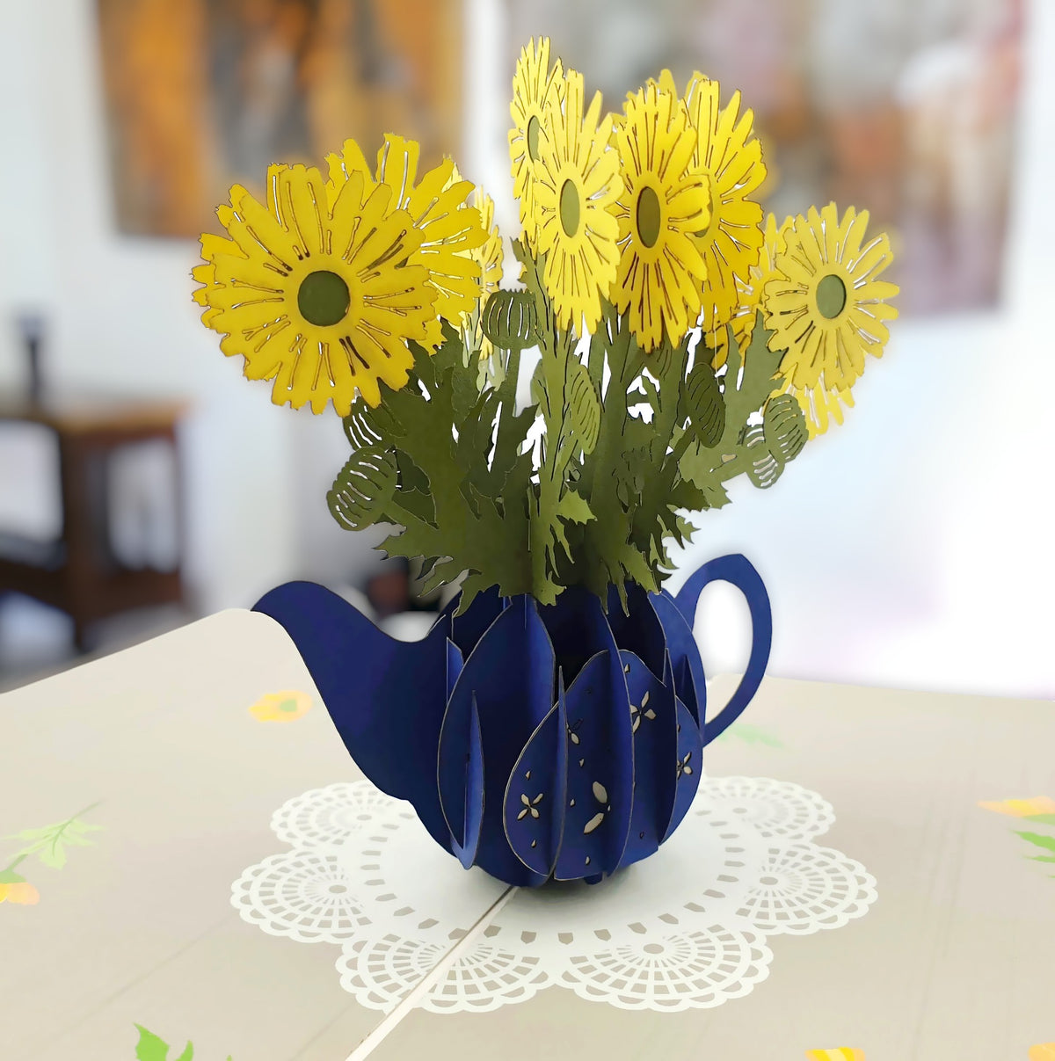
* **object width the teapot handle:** 16 millimetres
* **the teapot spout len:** 54 millimetres
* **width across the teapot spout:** 25 millimetres
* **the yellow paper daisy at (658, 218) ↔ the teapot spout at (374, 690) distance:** 96 millimetres
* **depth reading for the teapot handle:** 348 millimetres
